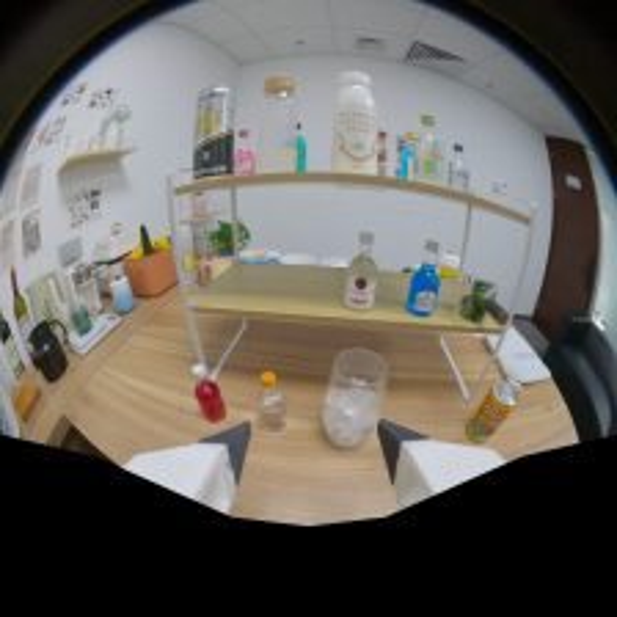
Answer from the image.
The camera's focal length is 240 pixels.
The point at [224, 147] lies at roughly 232 mm from the camera.
Going straight from the point at [309, 232] to the point at [351, 139] covers 1884 mm.
The direct distance between the point at [356, 125] and the point at [318, 337] works out to 426 mm.
Depth comparison of the point at [318, 337] and the point at [309, 232]: the farther is the point at [309, 232].
The point at [356, 125] lies at roughly 197 mm from the camera.
The range from the camera to the point at [196, 207] is 1340 mm.
Seen from the camera, the point at [326, 232] lies at a depth of 2008 mm.
Seen from the camera, the point at [351, 139] lies at a depth of 207 mm.
